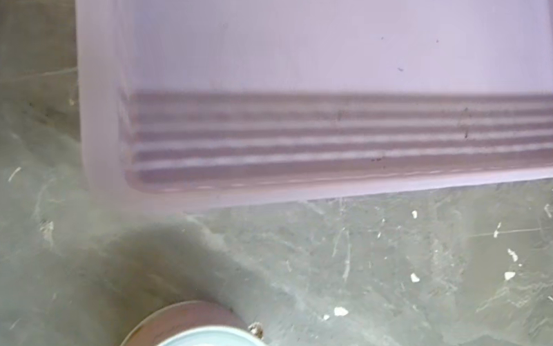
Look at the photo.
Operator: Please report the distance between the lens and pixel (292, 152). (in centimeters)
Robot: 27.3 cm
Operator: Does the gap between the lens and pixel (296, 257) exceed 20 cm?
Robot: yep
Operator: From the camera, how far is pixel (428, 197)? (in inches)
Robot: 11.7 in
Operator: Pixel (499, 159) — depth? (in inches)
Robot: 12.4 in
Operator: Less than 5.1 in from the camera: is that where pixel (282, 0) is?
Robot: nope
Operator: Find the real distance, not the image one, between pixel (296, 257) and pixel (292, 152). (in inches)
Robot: 2.2 in
